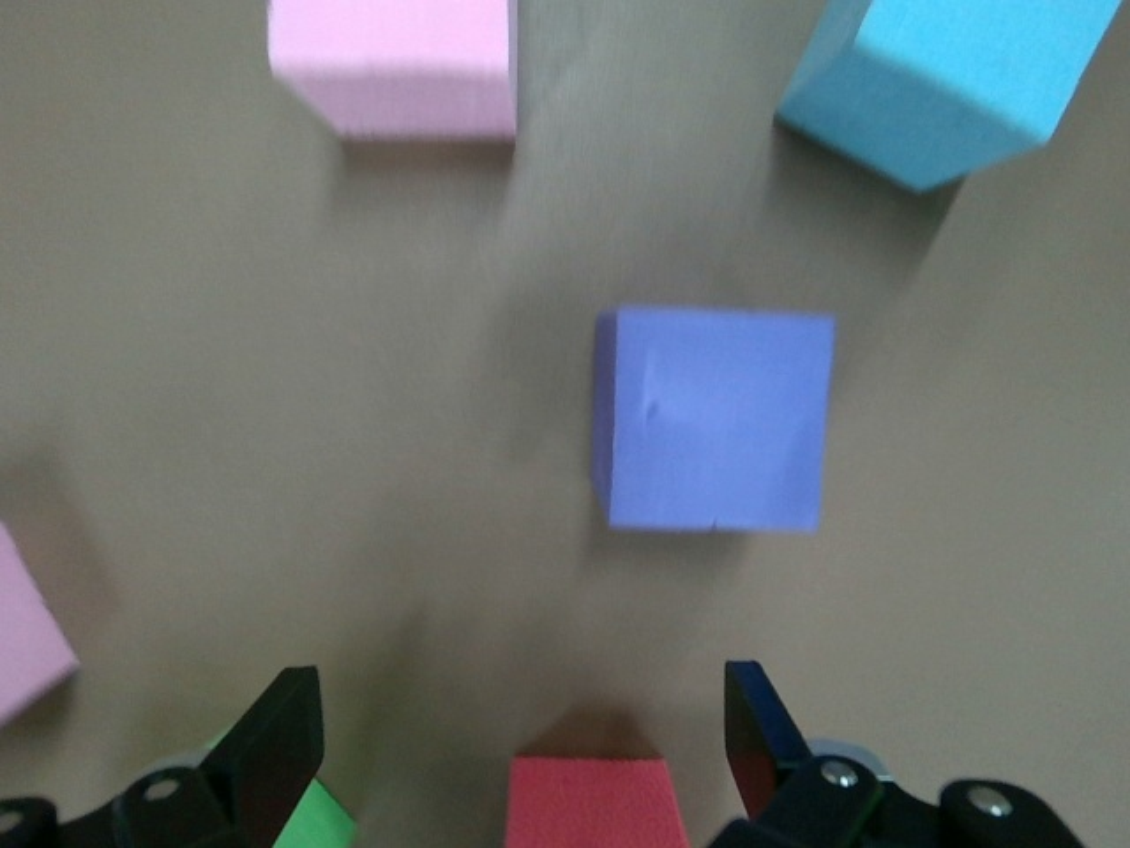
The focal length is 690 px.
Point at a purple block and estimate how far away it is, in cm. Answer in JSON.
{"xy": [712, 398], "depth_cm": 18.6}
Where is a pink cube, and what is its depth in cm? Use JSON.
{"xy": [391, 69], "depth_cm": 17.6}
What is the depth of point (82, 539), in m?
0.241
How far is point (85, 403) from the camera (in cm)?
23.6
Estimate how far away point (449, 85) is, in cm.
18.5
